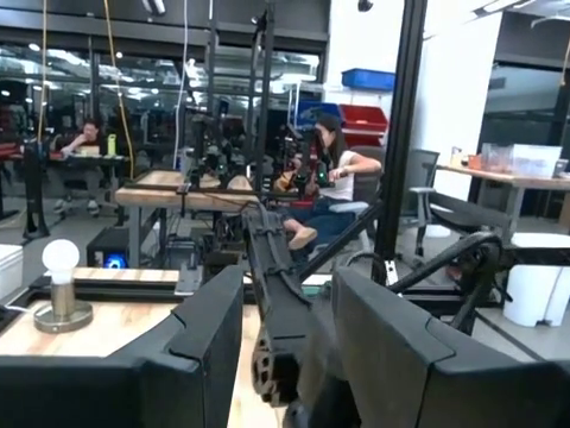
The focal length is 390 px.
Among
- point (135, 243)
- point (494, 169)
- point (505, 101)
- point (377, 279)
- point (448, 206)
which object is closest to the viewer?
point (377, 279)

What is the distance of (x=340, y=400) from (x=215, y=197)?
6.362ft

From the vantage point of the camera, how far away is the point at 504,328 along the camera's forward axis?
108.08 inches

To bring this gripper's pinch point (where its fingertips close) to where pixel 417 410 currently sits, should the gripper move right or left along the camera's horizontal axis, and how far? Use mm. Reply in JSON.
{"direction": "right", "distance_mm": 20}

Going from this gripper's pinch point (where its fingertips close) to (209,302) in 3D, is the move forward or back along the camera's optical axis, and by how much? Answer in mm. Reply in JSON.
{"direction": "back", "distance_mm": 31}

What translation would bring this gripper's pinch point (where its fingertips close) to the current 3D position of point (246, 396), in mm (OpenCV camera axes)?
(-58, 243, 438)

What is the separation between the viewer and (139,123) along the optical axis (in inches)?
173.60

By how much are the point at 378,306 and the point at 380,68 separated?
4929 millimetres

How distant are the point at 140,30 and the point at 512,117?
14.638ft

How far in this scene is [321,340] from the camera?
238mm

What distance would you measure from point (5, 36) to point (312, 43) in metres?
3.55

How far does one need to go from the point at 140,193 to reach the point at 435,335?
2.19 metres

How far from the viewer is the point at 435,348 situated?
0.209 ft

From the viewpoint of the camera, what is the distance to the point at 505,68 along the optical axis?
4.68 metres

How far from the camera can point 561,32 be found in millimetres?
4627

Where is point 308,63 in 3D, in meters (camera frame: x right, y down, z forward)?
(0.278, -1.879, 4.856)

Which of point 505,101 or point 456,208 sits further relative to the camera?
point 505,101

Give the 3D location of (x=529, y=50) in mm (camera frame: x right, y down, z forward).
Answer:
(2780, -1870, 4617)

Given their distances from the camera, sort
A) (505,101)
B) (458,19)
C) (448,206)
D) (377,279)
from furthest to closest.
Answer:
(505,101) > (458,19) > (448,206) > (377,279)

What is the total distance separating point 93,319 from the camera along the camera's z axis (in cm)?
71.4

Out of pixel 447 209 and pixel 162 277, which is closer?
pixel 162 277

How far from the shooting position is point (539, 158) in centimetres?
303.0

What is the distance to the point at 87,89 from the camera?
4.29 m

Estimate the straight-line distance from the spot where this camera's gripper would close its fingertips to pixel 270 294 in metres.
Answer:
0.28

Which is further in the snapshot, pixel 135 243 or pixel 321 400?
pixel 135 243

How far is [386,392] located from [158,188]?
7.561 ft

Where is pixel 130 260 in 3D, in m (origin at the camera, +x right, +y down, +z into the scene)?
(-0.938, 0.283, 2.250)
